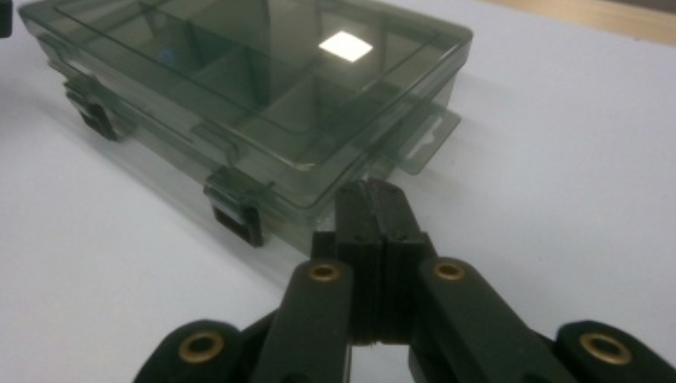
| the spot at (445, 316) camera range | 61 millimetres. |
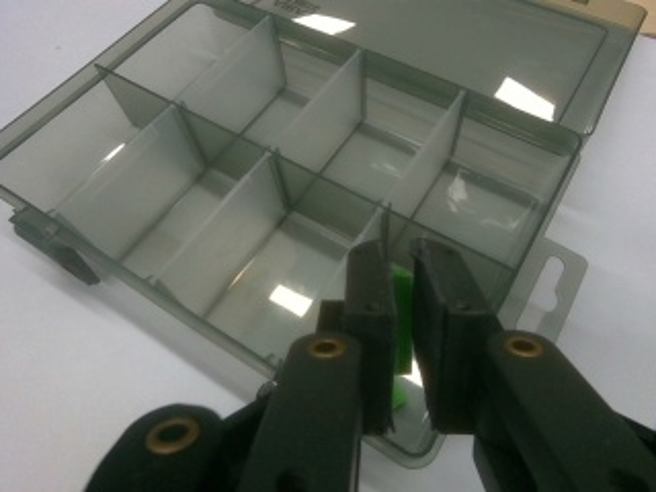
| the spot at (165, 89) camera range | 229 millimetres. |
